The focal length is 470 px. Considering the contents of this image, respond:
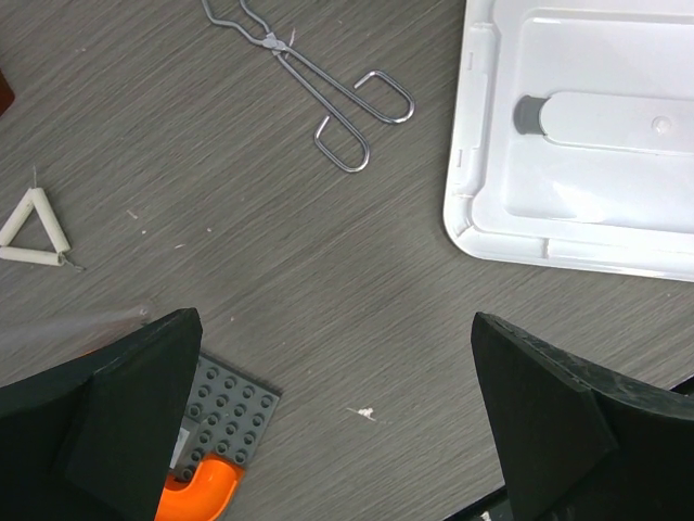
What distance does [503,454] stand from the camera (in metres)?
0.121

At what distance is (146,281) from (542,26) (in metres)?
0.362

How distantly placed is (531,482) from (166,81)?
1.264 feet

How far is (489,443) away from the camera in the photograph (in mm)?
350

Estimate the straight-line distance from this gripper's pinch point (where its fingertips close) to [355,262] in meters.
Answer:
0.213

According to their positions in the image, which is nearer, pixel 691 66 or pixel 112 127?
pixel 691 66

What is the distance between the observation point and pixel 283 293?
36.7 cm

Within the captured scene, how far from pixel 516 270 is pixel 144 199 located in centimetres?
29.8

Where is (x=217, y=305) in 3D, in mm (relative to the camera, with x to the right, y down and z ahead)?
(-103, 36, 373)

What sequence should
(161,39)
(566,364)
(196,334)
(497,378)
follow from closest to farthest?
(566,364) < (497,378) < (196,334) < (161,39)

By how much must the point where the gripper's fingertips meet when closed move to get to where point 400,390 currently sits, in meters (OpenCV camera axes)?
(0.045, 0.080, 0.208)

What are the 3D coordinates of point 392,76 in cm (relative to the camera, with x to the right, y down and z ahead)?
(3.4, -14.1, 35.9)

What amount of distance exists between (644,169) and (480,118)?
0.401 feet

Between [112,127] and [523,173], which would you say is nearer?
[523,173]

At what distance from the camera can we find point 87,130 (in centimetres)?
38.5

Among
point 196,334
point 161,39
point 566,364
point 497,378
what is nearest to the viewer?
point 566,364

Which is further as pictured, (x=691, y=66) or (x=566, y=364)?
(x=691, y=66)

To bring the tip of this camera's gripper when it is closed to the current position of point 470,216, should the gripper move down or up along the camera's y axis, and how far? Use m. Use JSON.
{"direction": "up", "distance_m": 0.051}

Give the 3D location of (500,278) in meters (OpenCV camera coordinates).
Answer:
(0.114, 0.013, 0.350)

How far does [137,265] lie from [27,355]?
0.408 feet

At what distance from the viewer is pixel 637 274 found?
328 mm

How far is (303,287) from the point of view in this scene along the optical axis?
365mm

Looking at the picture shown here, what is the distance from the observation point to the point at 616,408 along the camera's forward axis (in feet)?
0.237

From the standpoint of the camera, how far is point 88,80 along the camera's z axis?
38.5 cm

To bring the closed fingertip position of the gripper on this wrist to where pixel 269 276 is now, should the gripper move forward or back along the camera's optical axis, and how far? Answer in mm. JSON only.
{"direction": "forward", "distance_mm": 219}

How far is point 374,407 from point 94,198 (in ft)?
0.931

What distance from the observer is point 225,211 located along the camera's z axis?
372mm
